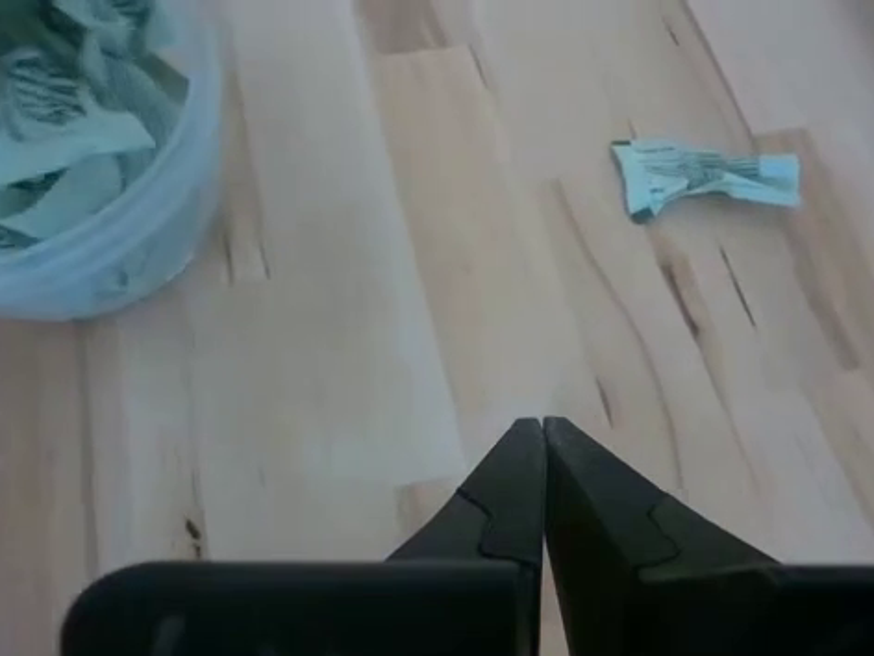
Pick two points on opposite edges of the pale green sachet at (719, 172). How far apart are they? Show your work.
Actual size ≈ 5.8 cm
Edges: (624, 182), (799, 165)
Apparent size = √((799 − 624)² + (182 − 165)²) = 176 px
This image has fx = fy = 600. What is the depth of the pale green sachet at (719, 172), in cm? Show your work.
Depth = focal length × actual size / apparent size = 600 × 5.8 / 176 = 19.8 cm
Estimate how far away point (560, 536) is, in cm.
8.7
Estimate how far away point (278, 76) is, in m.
0.20
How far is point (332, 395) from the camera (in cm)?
17.0
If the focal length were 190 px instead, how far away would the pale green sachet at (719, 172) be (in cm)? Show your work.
Depth = focal length × actual size / apparent size = 190 × 5.8 / 176 = 6.3 cm
